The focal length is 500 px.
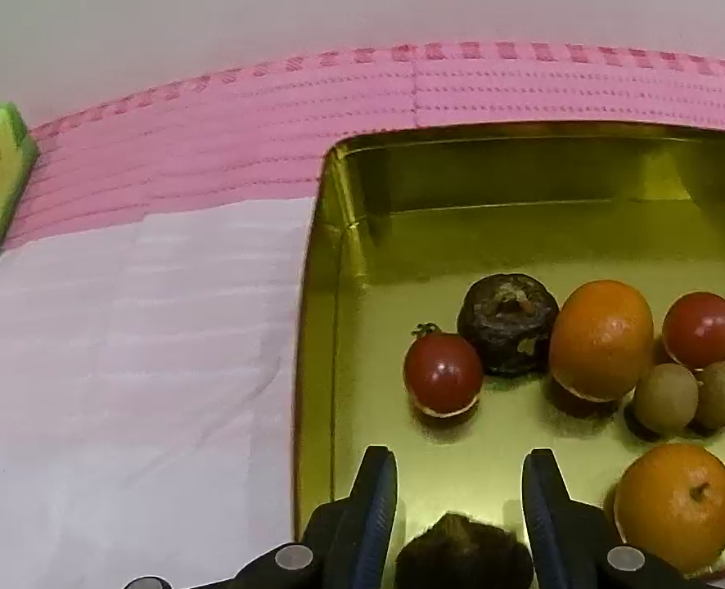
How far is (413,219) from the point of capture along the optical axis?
9.14 inches

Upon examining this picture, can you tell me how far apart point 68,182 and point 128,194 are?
0.079m

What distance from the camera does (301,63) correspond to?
1.113 feet

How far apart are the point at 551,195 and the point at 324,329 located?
0.127 metres

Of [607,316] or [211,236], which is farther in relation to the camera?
[211,236]

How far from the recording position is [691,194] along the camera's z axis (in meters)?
0.208

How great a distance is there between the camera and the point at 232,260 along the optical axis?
23.7cm

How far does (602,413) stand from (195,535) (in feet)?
0.509

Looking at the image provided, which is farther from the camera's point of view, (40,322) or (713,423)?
(40,322)

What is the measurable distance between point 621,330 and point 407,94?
216 millimetres

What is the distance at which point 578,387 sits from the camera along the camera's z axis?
0.150 metres

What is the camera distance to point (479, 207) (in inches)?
9.06

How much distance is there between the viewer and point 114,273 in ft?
0.818

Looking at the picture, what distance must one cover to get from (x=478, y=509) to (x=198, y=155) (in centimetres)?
25.8

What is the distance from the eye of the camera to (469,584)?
0.360ft

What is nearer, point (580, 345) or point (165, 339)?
point (580, 345)

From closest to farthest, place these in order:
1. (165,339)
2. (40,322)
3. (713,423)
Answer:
1. (713,423)
2. (165,339)
3. (40,322)

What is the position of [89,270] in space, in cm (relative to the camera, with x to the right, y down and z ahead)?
(-15.6, -1.6, 25.6)

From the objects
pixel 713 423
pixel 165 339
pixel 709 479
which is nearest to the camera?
pixel 709 479

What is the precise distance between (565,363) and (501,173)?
98 mm

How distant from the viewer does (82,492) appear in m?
0.178

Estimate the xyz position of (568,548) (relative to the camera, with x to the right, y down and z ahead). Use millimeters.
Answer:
(35, 45, 75)

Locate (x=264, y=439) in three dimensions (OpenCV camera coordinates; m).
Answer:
(-0.038, 0.053, 0.180)
